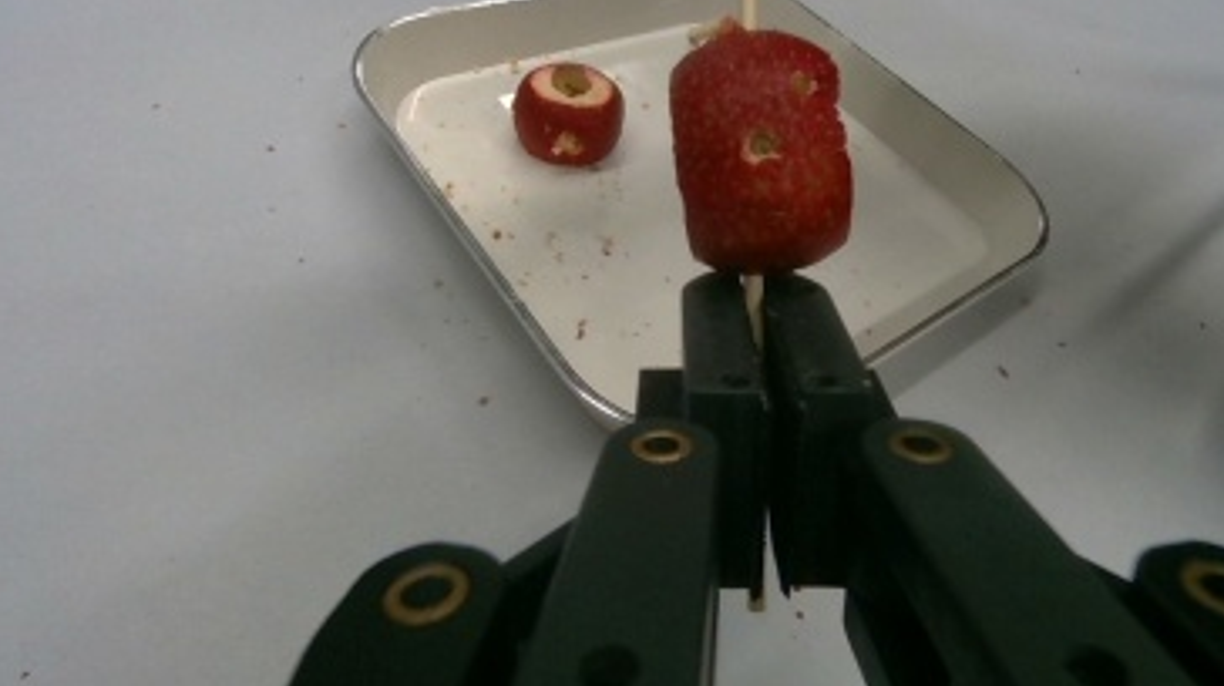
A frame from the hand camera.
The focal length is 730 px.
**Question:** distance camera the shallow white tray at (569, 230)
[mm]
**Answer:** 182 millimetres

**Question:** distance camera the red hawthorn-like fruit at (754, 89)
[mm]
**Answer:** 77 millimetres

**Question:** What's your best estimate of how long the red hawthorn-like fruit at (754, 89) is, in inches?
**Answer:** 1.1 inches

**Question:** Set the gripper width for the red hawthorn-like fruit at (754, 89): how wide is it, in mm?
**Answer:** 19 millimetres

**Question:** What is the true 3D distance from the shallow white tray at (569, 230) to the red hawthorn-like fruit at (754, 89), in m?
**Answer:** 0.110 metres

